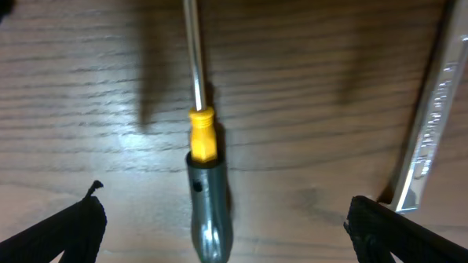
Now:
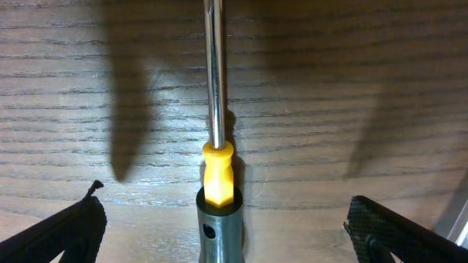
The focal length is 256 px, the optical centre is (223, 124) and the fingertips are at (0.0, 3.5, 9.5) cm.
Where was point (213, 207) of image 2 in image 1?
[200, 163]
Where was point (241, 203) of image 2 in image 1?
[224, 164]
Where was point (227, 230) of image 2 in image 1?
[212, 183]
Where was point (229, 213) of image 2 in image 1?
[213, 166]
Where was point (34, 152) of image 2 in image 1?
[46, 127]
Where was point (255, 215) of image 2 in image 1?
[238, 177]
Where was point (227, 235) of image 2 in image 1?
[213, 187]
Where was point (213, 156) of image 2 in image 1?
[197, 116]
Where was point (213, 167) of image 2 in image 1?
[197, 126]
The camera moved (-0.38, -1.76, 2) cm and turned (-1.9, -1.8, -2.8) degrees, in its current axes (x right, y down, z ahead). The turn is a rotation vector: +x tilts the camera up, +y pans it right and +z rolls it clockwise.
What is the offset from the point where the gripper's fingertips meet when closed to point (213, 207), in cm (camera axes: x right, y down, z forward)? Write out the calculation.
Same point in image 1: (200, 163)
Lens distortion: small
Without the rotation = (200, 163) rotated by (1.9, 1.8, 2.8) degrees = (207, 153)
Disparity in y = 153 - 207 = -54 px
Pixels from centre = 153 - 124 = 29 px
Depth = (focal length * move down - pixels from centre * move ahead) / disparity = (256 * (-1.76) - 29 * 2) / (-54) = (-450.56 - 58) / (-54) = -508.56 / (-54) = 9.4 cm
Right of the camera = (x - centre x) * depth / focal length = (213 - 223) * 9.4 / 256 = -0.4 cm
Down from the camera = (y - centre y) * depth / focal length = (207 - 124) * 9.4 / 256 = 3.0 cm
From the fingertips = (right, down, depth) - fingertips = (-0.4, 3.0, 9.4) - (0.0, 3.5, 9.5) = (-0.4, -0.5, -0.1) cm
Between the fingers? yes
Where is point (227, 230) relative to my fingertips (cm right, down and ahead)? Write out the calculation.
Same point in image 1: (212, 183)
Lens distortion: small
Without the rotation = (212, 183) rotated by (1.9, 1.8, 2.8) degrees = (217, 174)
Disparity in y = 174 - 230 = -56 px
Pixels from centre = 174 - 124 = 50 px
Depth = (focal length * move down - pixels from centre * move ahead) / disparity = (256 * (-1.76) - 50 * 2) / (-56) = (-450.56 - 100) / (-56) = -550.56 / (-56) = 9.8 cm
Right of the camera = (x - centre x) * depth / focal length = (227 - 223) * 9.8 / 256 = 0.2 cm
Down from the camera = (y - centre y) * depth / focal length = (230 - 124) * 9.8 / 256 = 4.1 cm
From the fingertips = (right, down, depth) - fingertips = (0.2, 4.1, 9.8) - (0.0, 3.5, 9.5) = (0.2, 0.6, 0.3) cm
Between the fingers? yes
